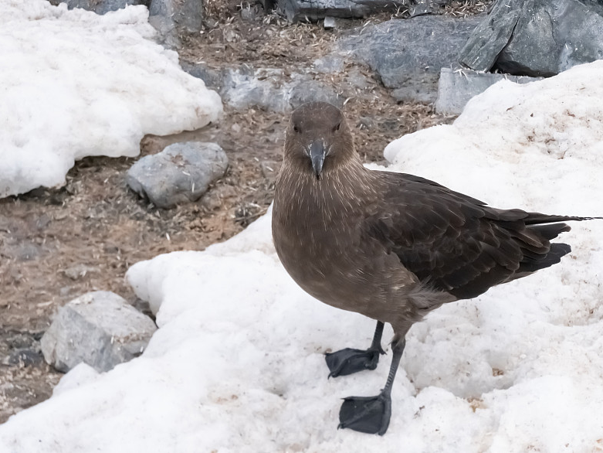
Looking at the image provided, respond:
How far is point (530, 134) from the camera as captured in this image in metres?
5.24

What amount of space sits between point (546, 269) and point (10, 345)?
12.0 ft

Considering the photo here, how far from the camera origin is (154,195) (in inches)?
229

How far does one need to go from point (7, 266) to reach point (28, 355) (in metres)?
1.16

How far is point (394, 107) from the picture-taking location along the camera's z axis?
7.39 meters

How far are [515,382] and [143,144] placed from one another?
15.4 feet

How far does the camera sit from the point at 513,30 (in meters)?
6.95

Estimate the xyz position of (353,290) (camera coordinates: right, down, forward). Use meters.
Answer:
(0.25, 0.30, 2.98)

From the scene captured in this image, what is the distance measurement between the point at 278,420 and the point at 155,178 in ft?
10.5

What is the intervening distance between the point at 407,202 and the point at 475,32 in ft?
15.9

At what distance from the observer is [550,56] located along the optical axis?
6.83m

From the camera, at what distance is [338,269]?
2.95 m

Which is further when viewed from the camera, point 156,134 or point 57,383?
point 156,134

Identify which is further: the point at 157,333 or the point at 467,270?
the point at 157,333

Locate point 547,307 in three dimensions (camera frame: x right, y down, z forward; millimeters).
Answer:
(1452, 476, 3694)

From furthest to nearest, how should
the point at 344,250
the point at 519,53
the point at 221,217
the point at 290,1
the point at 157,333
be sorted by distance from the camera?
the point at 290,1 → the point at 519,53 → the point at 221,217 → the point at 157,333 → the point at 344,250

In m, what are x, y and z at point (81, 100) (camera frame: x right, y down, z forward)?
(-2.28, -1.30, 6.48)

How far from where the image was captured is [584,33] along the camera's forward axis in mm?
6713

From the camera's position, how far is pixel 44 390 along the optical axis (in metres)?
4.03

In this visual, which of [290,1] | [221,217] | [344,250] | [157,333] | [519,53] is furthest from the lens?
[290,1]

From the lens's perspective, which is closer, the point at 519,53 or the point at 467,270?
the point at 467,270

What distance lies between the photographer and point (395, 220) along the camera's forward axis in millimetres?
3080

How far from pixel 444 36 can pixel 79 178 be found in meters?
4.70
